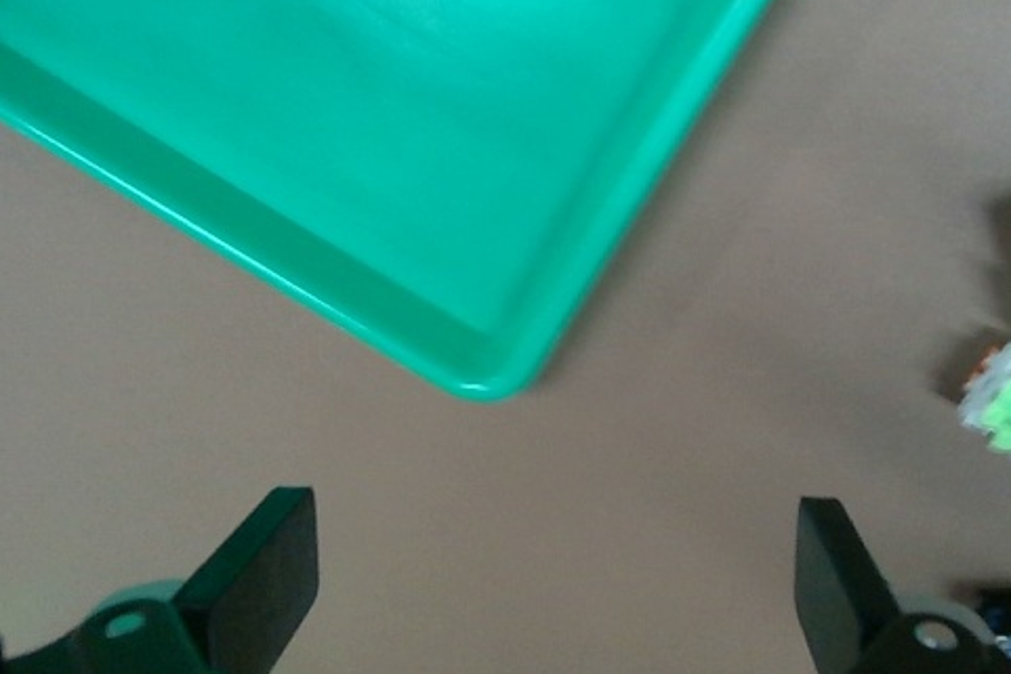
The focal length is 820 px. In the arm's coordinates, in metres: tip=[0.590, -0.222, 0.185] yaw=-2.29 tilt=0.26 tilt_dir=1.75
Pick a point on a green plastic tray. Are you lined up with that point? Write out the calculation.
Green plastic tray: at (385, 1)
Going straight down, the gripper lands at: (659, 252)
Offset right in the image: about -0.111 m
Offset up in the image: about 0.105 m
Image right, in the arm's axes = (cos(yaw), sin(yaw)) = (cos(-2.29), sin(-2.29)) = (-0.659, -0.752)
Image up, in the arm's axes = (-sin(yaw), cos(yaw)) = (0.752, -0.659)
Move = offset right * image right + offset up * image up = -0.111 * (-0.659, -0.752) + 0.105 * (0.752, -0.659) = (0.152, 0.014) m
Target = tip + move = (0.590, -0.222) + (0.152, 0.014) = (0.742, -0.208) m
Distance to move = sqrt(0.152^2 + 0.014^2) = 0.153 m
Lined up (within 0.02 m)? 0.153 >= 0.02, so no
